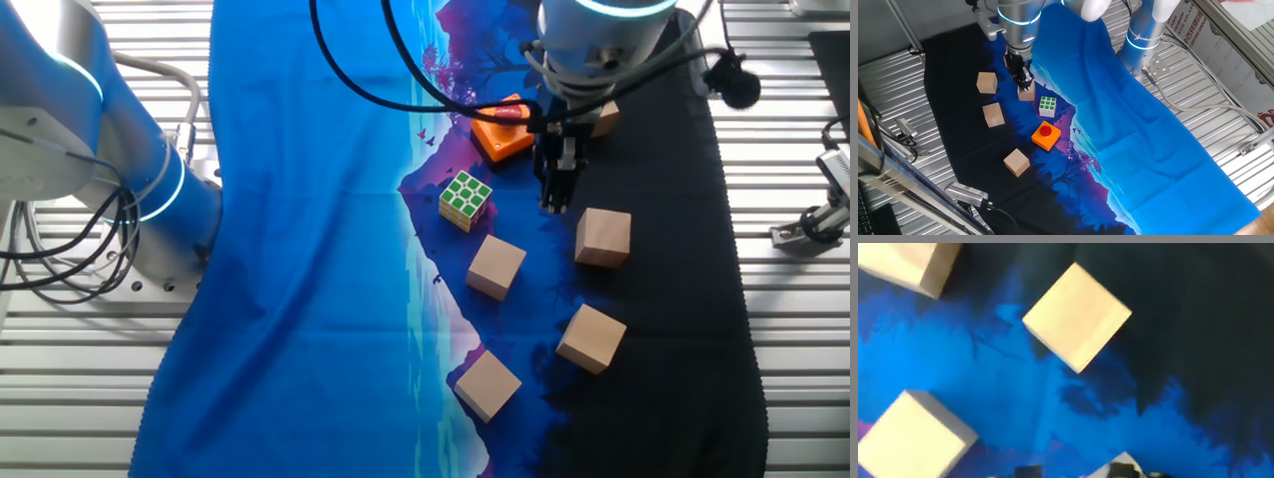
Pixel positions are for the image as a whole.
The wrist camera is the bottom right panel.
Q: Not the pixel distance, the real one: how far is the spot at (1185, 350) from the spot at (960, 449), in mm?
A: About 201 mm
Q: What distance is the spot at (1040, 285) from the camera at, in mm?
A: About 421 mm
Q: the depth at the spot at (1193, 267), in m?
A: About 0.423 m
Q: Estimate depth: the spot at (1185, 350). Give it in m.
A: About 0.418 m
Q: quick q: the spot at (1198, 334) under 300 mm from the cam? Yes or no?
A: No
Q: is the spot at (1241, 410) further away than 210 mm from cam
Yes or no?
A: Yes
